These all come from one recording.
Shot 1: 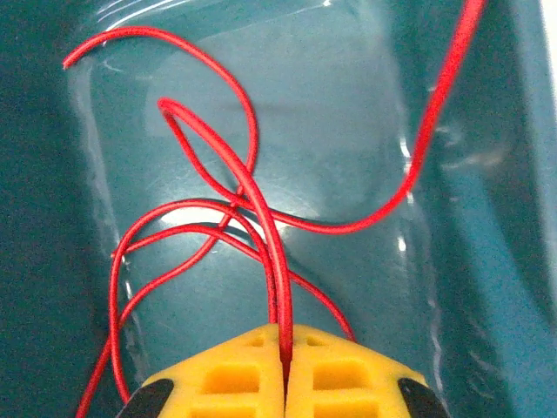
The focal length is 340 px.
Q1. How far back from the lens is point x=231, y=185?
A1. Somewhere near 14.3 centimeters.

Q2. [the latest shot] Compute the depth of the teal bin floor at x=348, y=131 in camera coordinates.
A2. 13.2 centimeters, roughly.

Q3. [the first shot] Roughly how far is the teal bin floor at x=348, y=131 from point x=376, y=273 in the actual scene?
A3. roughly 5.7 centimeters

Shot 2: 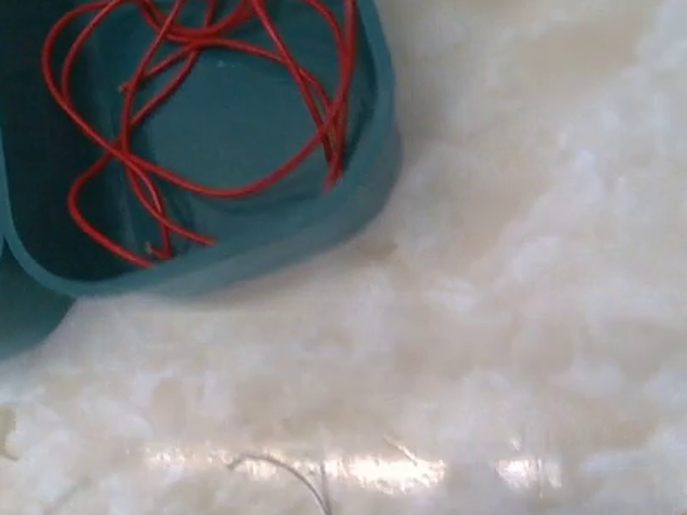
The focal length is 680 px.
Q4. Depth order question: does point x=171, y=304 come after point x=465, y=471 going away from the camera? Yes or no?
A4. yes

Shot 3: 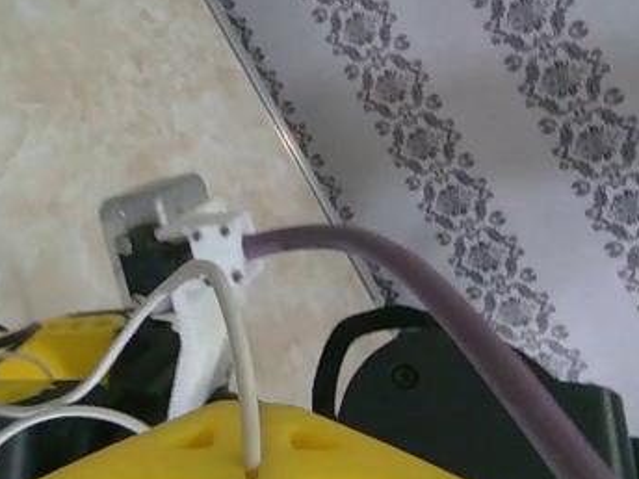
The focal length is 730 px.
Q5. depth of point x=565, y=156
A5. I'd estimate 62.3 centimeters.

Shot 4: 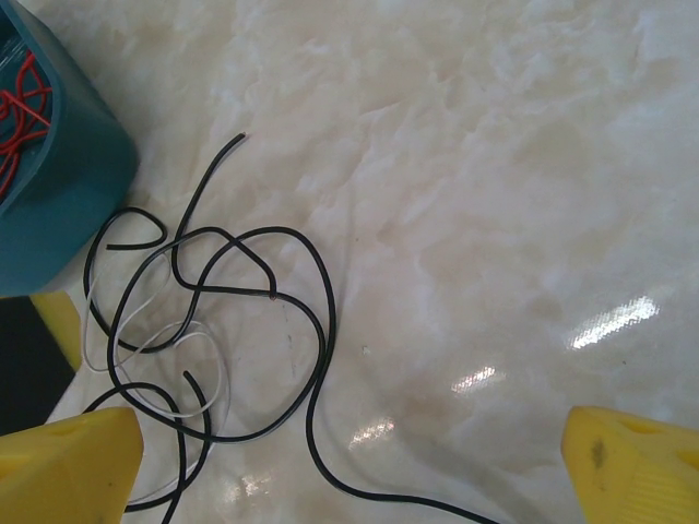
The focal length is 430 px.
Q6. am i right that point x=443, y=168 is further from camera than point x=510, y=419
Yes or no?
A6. yes

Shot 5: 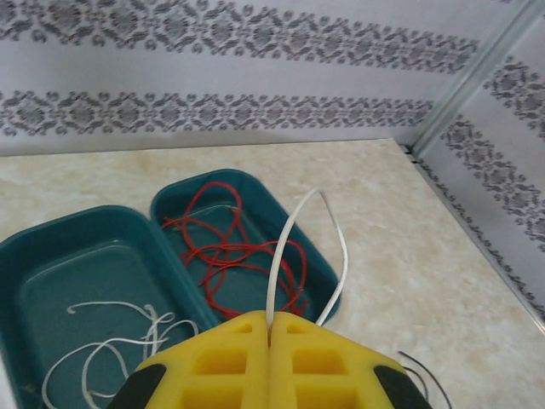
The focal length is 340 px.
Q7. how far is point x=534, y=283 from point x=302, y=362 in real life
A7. ~74.3 centimeters

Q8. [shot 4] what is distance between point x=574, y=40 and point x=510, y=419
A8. It's about 17.3 centimeters.

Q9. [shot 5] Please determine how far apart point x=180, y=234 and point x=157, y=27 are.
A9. They're about 26.2 centimeters apart.

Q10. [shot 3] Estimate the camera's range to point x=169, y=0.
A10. 57.0 centimeters.

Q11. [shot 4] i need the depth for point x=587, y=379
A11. Depth: 16.9 centimeters.

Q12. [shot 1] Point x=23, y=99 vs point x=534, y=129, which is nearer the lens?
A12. Point x=534, y=129, it seems.

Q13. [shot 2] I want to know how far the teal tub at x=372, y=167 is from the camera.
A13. Approximately 22.8 centimeters.

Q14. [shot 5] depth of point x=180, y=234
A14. About 45.6 centimeters.

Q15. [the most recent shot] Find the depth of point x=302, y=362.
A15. It's 7.2 centimeters away.

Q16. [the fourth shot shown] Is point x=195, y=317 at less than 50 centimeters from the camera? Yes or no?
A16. yes

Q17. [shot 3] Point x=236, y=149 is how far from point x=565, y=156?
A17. They're about 27.3 centimeters apart.

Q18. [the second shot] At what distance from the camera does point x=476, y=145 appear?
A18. I'd estimate 28.4 centimeters.

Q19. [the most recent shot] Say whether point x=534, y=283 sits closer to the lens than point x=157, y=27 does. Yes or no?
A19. no

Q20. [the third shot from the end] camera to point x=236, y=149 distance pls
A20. Point x=236, y=149 sits about 57.5 centimeters away.

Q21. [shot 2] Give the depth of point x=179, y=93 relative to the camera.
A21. About 33.4 centimeters.

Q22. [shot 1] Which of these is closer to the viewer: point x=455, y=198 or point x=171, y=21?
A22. I'd say point x=455, y=198.

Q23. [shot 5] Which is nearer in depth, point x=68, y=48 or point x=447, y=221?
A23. Should be point x=68, y=48.

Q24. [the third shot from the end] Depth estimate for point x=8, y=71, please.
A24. I'd estimate 42.5 centimeters.

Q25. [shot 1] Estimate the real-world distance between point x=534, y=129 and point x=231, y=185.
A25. 10.4 centimeters or so.

